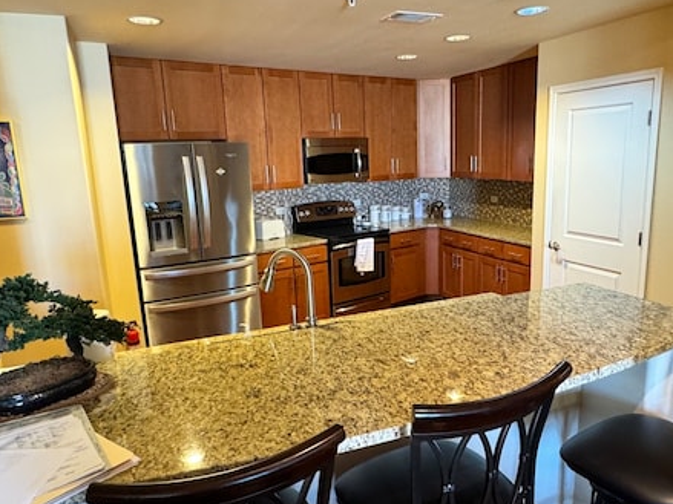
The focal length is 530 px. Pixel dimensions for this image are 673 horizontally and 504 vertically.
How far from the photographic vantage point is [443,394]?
130 centimetres

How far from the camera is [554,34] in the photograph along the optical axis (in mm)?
3397

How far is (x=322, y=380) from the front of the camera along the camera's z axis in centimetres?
143

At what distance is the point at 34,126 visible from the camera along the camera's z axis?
2851 millimetres

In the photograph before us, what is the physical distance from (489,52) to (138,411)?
3.67 m

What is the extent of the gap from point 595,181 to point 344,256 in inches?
83.5

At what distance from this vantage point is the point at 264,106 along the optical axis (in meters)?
4.51

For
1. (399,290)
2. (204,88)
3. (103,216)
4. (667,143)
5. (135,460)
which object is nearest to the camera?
(135,460)

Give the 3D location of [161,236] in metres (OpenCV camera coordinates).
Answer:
(-1.20, -0.10, 3.73)

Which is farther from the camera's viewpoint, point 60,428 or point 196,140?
point 196,140

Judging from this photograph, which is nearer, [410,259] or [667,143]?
[667,143]

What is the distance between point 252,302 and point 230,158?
1.10 m

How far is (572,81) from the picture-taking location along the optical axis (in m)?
3.44

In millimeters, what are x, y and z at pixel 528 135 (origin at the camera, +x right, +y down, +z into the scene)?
(1553, -937, 4219)

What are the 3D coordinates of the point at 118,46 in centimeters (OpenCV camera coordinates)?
(-142, -134, 361)

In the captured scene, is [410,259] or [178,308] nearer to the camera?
[178,308]

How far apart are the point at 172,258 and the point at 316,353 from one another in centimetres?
239

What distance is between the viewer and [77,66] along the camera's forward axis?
11.3 ft

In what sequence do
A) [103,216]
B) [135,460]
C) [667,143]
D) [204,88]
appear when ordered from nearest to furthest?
1. [135,460]
2. [667,143]
3. [103,216]
4. [204,88]

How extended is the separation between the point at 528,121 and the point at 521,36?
3.07ft

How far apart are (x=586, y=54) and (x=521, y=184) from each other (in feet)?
5.55

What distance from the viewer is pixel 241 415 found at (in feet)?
4.11

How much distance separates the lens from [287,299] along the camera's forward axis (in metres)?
4.45
